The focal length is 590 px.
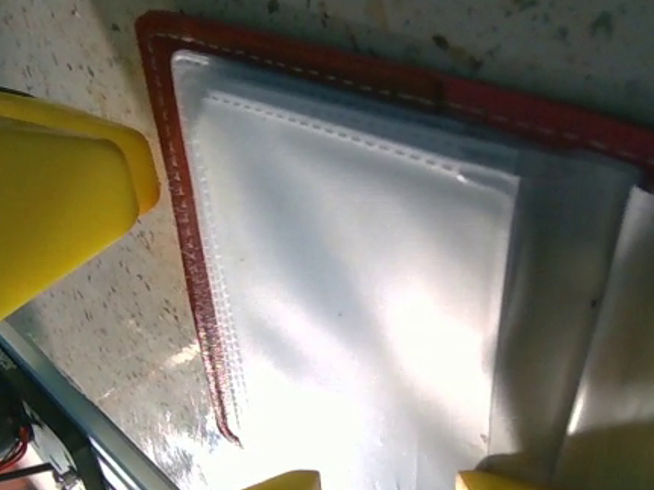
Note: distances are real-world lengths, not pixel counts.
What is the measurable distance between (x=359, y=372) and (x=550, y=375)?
0.120ft

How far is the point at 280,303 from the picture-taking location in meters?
0.109

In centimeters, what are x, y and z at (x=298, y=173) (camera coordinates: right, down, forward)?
(-0.4, -1.1, 9.0)

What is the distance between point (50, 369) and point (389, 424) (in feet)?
0.869

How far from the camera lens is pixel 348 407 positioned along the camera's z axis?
0.107 meters

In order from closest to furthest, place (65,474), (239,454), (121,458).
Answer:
(239,454)
(121,458)
(65,474)

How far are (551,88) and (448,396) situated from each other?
46 mm

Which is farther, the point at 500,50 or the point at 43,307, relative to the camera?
the point at 43,307

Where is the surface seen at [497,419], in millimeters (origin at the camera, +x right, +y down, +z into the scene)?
(24, 25, 80)

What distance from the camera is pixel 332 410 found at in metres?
0.112

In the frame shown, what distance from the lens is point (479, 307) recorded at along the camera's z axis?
0.074 m

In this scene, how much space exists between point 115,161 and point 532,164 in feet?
0.220

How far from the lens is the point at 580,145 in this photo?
2.40 inches

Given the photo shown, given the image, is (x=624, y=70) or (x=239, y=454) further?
(x=239, y=454)

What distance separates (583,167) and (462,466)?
0.053m

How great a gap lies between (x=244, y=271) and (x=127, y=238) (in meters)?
0.063

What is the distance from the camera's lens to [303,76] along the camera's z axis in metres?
0.087

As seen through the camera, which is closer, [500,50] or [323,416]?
[500,50]

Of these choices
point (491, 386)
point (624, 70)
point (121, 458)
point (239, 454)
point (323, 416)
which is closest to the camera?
point (624, 70)

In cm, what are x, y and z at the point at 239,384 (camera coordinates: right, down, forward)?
(-2.0, 3.2, 13.7)

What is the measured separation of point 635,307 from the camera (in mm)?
61

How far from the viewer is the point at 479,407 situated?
8.2 centimetres

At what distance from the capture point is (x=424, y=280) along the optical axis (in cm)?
7.9
